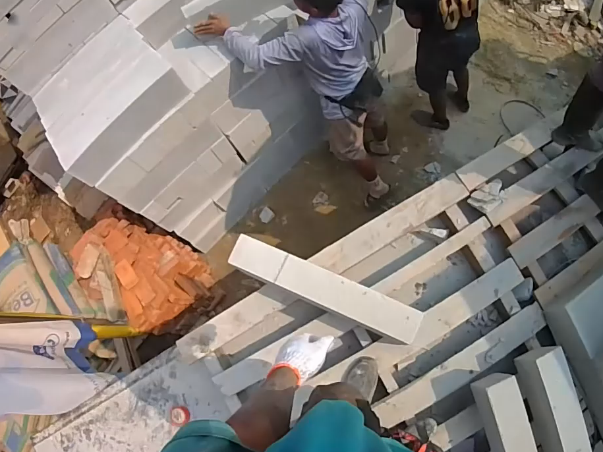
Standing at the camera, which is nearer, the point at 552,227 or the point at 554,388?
the point at 554,388

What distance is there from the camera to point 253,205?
2.883 metres

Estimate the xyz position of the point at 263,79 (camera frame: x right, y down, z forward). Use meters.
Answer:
(-0.189, -0.752, 1.975)

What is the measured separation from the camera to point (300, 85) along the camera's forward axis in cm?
223.4

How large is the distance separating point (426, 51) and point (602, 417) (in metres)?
1.971

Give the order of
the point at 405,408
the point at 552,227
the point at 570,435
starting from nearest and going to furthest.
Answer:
the point at 570,435
the point at 405,408
the point at 552,227

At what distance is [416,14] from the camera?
174.6 cm

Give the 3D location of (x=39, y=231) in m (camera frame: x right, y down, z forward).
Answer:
(-2.528, -0.047, 3.344)

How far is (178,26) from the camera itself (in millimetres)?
1850

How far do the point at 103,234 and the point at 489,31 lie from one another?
342.0 cm

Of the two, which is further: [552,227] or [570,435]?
[552,227]

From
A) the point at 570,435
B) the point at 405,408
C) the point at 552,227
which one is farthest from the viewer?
the point at 552,227

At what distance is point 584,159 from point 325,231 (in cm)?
166.8

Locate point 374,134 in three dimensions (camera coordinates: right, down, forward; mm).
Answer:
(483, -615, 2635)

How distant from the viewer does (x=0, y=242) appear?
2.797 meters

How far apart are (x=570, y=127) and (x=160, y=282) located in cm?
214.3

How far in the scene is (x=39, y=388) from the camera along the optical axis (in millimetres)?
1239

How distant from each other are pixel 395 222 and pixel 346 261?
225 mm

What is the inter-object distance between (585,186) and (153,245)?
2.329 meters

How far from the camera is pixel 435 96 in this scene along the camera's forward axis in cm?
250.6

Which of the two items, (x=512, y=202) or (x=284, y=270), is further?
(x=512, y=202)

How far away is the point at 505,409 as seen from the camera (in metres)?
0.987

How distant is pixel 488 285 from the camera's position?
4.353ft
